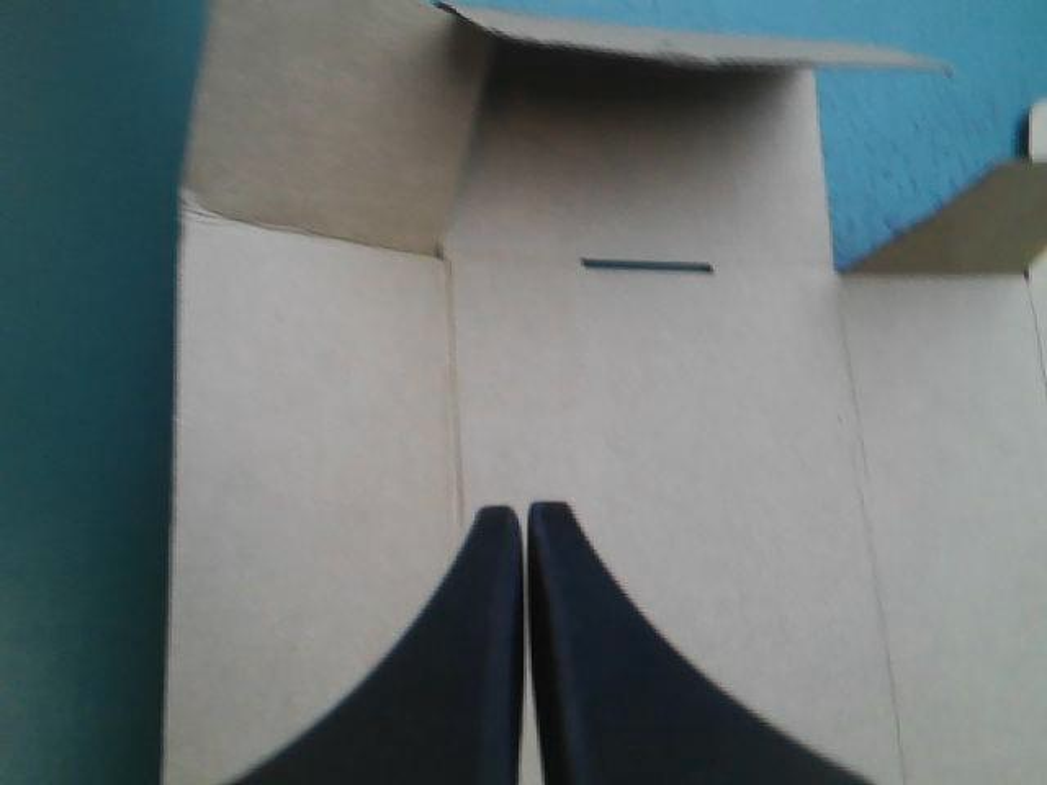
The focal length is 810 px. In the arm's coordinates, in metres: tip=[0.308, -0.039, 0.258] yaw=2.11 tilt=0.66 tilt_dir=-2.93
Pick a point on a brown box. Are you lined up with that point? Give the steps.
Brown box: pixel (655, 426)
Spot straight below the gripper: (396, 569)
Error right in the image ≈ 0.115 m
Error up in the image ≈ 0.058 m
Image right, in the arm's axes = (cos(yaw), sin(yaw)) = (cos(2.11), sin(2.11)) = (-0.513, 0.858)
Image up, in the arm's axes = (-sin(yaw), cos(yaw)) = (-0.858, -0.513)
Move = error right · image right + error up · image up = 0.115 · (-0.513, 0.858) + 0.058 · (-0.858, -0.513) = (-0.109, 0.069) m
New position = tip + move = (0.308, -0.039) + (-0.109, 0.069) = (0.199, 0.030) m
Length of the move = √((-0.109)² + 0.069²) = 0.129 m
Lined up (within 0.02 m)? 0.129 ≥ 0.02, so no
